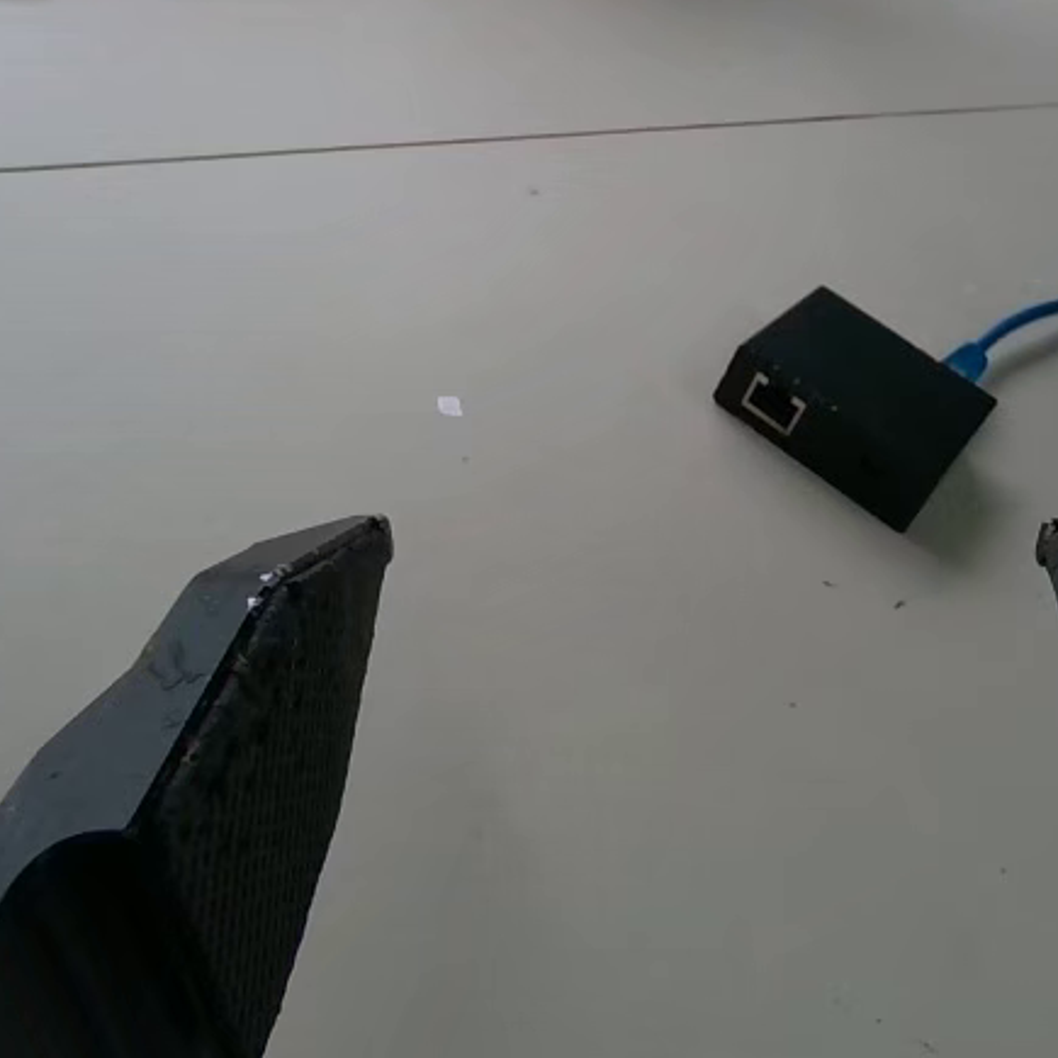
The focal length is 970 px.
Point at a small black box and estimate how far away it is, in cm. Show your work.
Pixel: (862, 407)
Endpoints: (759, 332), (947, 465)
Size in pixels = sqrt((947 - 759)**2 + (465 - 332)**2) = 230 px
Physical size ~ 5.6 cm
Distance = focal length * physical size / size in pixels = 970 * 5.6 / 230 = 23.6 cm
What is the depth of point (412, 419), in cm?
21.4
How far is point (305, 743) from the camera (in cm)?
7.6
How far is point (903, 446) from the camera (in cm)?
22.9
